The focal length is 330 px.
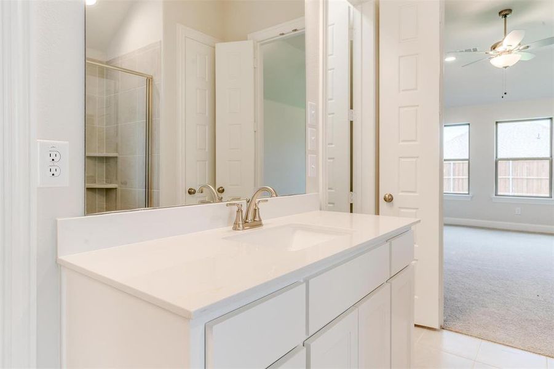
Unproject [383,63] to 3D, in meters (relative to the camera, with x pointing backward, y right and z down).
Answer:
(-2.40, 0.78, -0.89)

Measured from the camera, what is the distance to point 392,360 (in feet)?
4.46

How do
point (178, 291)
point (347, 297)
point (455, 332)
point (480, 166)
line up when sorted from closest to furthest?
point (178, 291) < point (347, 297) < point (455, 332) < point (480, 166)

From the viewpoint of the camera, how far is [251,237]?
4.09 ft

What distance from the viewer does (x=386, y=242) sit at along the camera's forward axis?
1.31 meters

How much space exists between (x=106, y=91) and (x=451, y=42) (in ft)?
13.1

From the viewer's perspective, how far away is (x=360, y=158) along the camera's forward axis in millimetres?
2459

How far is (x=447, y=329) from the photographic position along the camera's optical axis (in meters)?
2.27

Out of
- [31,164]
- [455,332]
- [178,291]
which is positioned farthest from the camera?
[455,332]

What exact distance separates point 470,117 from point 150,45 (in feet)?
22.0

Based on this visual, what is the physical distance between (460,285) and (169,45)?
3.24 metres

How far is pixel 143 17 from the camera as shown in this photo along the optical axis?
1.08 m

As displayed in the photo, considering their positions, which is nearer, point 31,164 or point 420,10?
point 31,164

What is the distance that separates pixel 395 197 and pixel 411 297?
0.95 m

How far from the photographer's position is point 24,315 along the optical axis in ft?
2.68

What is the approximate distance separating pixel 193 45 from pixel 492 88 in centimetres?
554

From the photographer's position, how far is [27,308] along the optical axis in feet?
2.70

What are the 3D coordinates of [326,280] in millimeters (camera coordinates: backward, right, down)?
(-915, 137, 267)

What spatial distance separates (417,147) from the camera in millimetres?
2289

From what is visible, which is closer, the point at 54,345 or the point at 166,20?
the point at 54,345

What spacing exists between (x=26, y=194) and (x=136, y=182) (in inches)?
11.8

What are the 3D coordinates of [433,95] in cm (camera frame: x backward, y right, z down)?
(-221, 106, -60)

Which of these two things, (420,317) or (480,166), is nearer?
(420,317)
